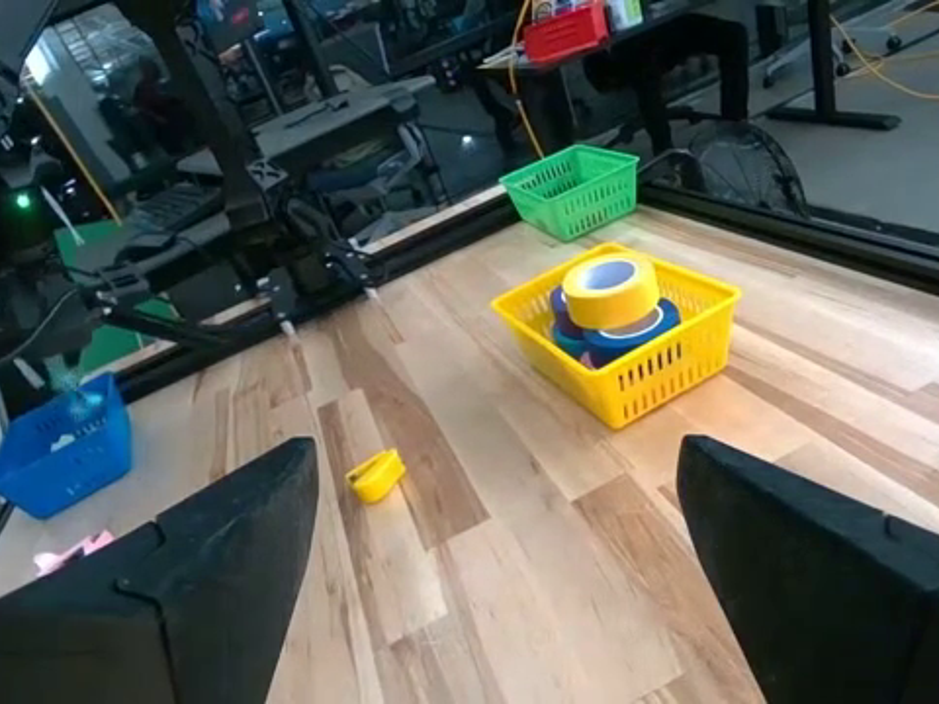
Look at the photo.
The physical width of the yellow tape @ <613, 282> comes out to 5.6 centimetres.
A straight line from the yellow tape @ <613, 282> to the green basket @ <574, 192> would be 26.6 centimetres long.
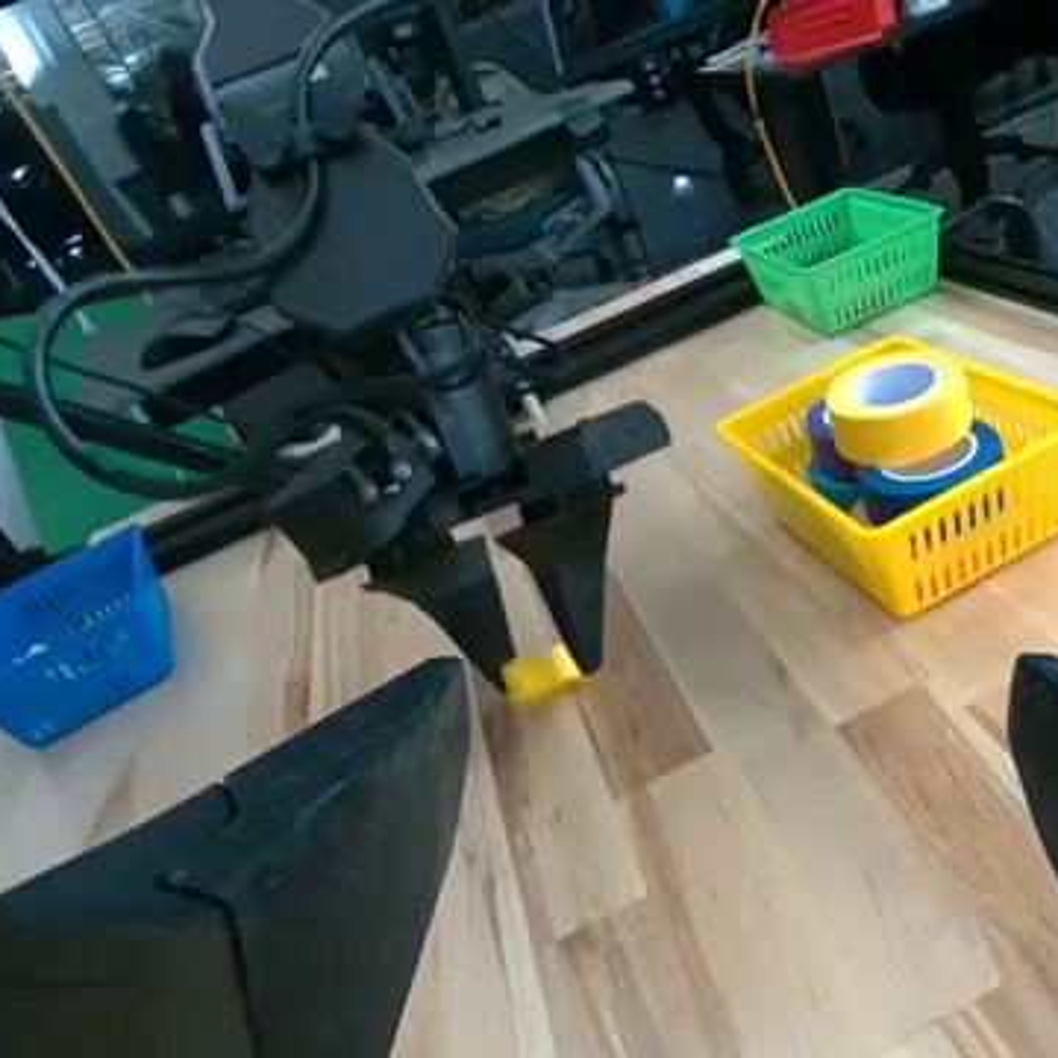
A straight line from the green basket @ <833, 292> to the tape @ <897, 398> would be 26.3 centimetres long.
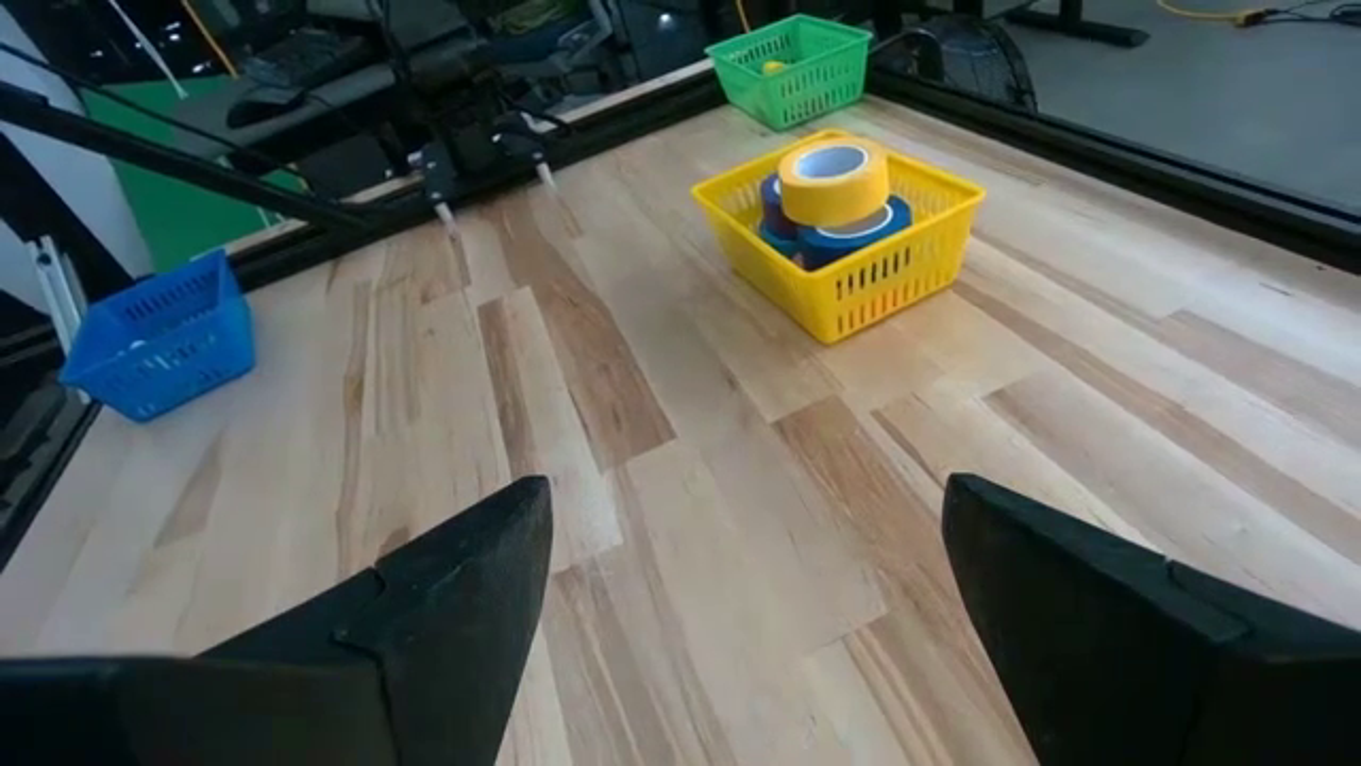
A straight line from the tape @ <834, 171> to the yellow basket @ <843, 296> would be 8.3 centimetres long.
